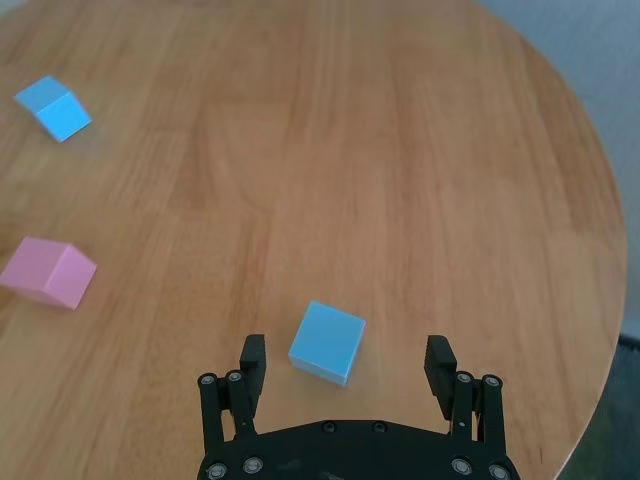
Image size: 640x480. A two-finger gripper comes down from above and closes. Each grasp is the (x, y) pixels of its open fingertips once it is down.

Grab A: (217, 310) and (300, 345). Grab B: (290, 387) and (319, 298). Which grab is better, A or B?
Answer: B

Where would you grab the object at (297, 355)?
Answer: [[284, 331], [375, 367]]

